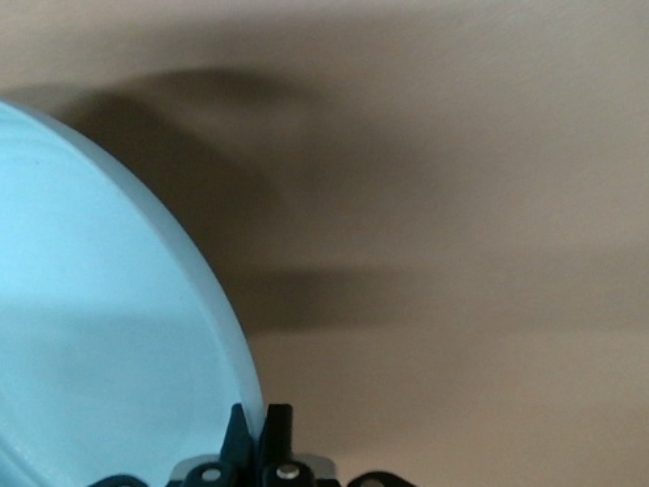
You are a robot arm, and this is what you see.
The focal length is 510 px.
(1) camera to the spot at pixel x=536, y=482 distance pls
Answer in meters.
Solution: approximately 0.268 m
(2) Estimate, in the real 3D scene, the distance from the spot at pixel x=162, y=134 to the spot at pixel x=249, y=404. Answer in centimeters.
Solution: approximately 12.2 cm
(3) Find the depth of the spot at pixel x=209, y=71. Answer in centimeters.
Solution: approximately 19.7 cm
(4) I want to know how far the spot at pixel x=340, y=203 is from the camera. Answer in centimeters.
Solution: approximately 21.4 cm
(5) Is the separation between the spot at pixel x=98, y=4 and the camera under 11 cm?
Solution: no
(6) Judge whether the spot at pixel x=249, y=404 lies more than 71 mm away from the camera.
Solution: yes
